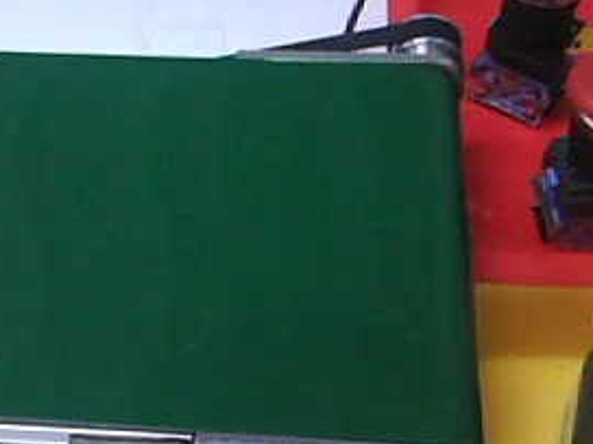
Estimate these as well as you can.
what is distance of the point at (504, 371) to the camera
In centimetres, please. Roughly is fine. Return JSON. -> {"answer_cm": 38}
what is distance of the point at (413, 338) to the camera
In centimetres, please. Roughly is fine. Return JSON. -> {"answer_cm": 31}
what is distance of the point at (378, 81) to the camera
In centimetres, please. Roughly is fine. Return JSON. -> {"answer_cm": 37}
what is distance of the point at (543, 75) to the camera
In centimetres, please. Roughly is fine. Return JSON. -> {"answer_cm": 43}
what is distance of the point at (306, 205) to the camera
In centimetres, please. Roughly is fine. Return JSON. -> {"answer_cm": 34}
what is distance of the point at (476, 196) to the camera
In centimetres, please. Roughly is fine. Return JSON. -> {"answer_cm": 43}
